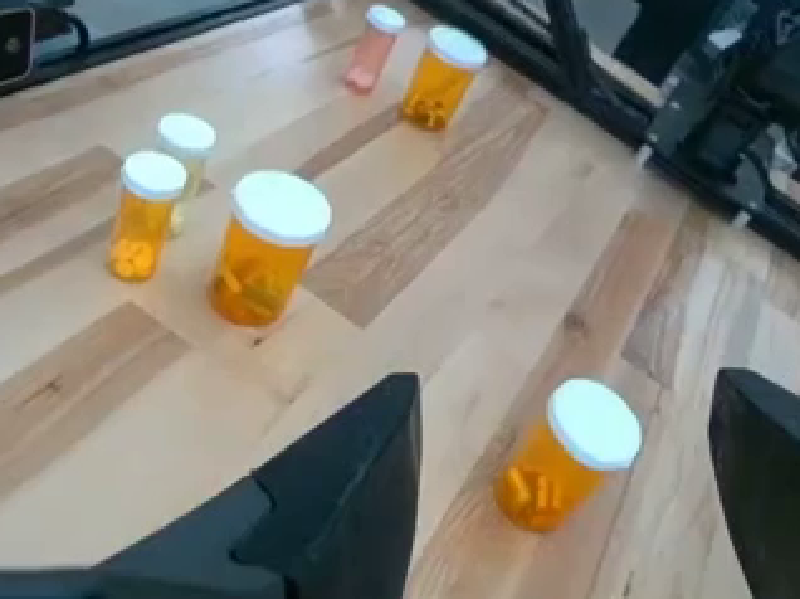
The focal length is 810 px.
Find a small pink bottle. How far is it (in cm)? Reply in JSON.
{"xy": [386, 23], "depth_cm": 59.0}
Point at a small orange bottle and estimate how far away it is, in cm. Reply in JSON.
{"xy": [579, 444], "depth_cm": 35.4}
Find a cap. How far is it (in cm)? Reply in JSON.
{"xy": [149, 174], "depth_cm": 35.3}
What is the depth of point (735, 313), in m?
0.636
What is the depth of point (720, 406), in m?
0.102
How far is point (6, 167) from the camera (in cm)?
40.1
